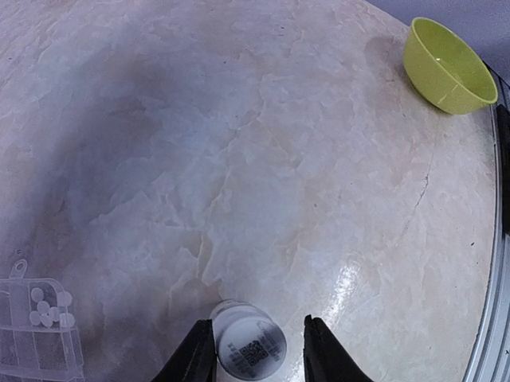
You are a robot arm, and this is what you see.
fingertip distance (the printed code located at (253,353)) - 9 mm
